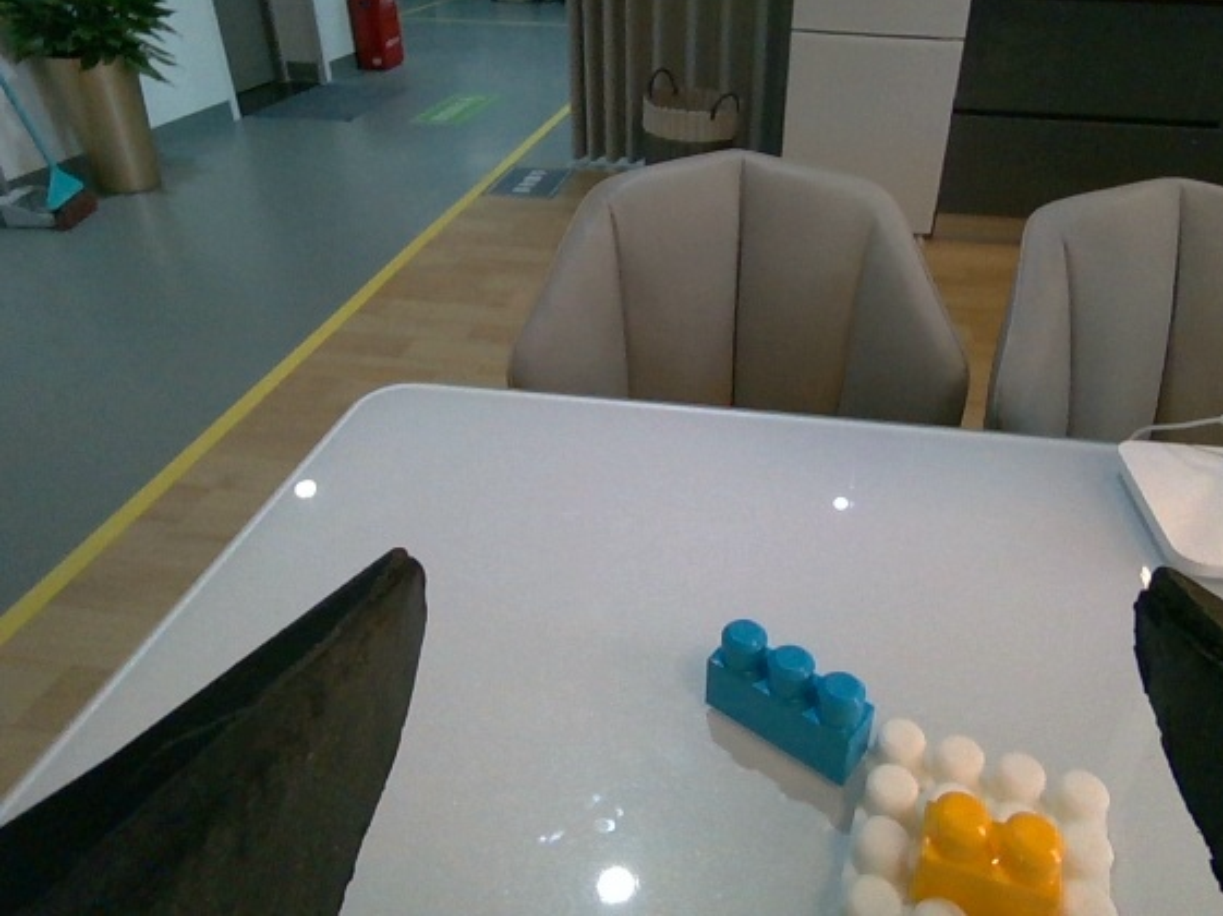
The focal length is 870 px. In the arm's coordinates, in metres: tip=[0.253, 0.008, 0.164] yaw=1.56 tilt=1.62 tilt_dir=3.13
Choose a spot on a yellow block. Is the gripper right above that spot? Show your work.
Yellow block: at (988, 853)
Spot straight below the gripper: below the image
Error right in the image ≈ 0.132 m
Error up in the image ≈ 0.173 m
Image right, in the arm's axes = (cos(yaw), sin(yaw)) = (cos(1.56), sin(1.56)) = (0.011, 1.000)
Image up, in the arm's axes = (-sin(yaw), cos(yaw)) = (-1.000, 0.011)
Move = error right × image right + error up × image up = 0.132 × (0.011, 1.000) + 0.173 × (-1.000, 0.011) = (-0.172, 0.134) m
Goal = tip + move = (0.253, 0.008) + (-0.172, 0.134) = (0.081, 0.142) m
Length of the move = √((-0.172)² + 0.134²) = 0.218 m
Lined up (within 0.02 m)? 0.218 ≥ 0.02, so no
